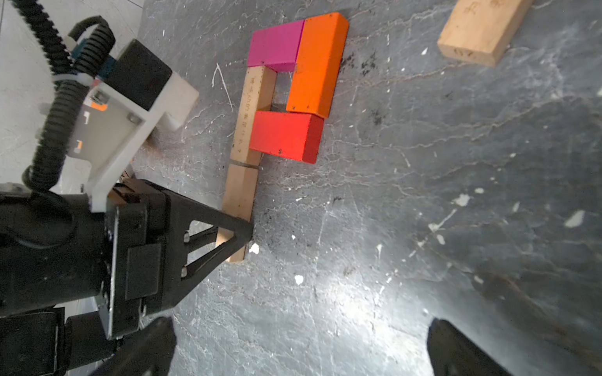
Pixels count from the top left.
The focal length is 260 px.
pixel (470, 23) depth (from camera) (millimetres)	113
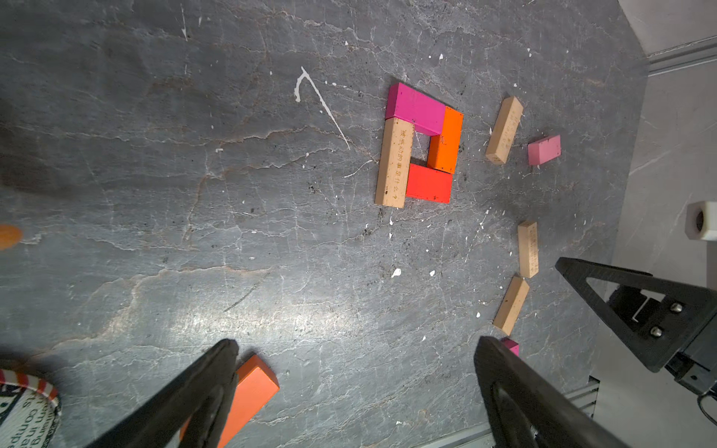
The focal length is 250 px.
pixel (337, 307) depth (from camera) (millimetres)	230
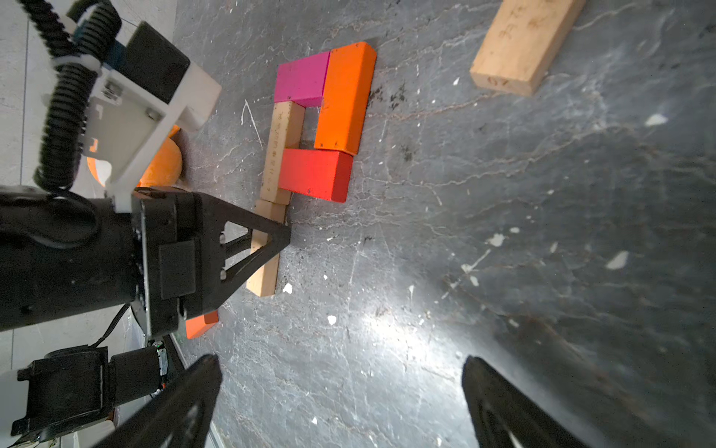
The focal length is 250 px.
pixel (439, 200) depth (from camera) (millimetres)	132
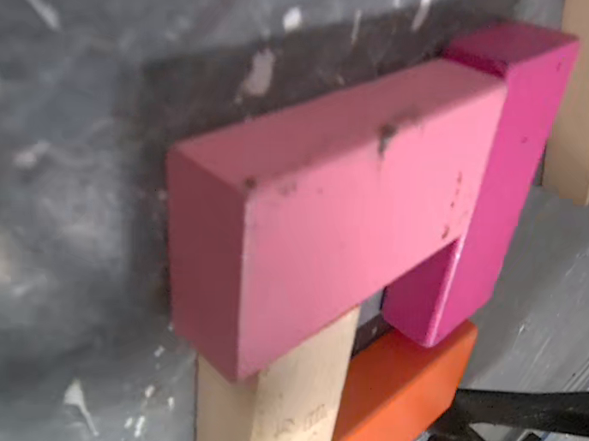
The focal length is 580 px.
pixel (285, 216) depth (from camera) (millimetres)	70
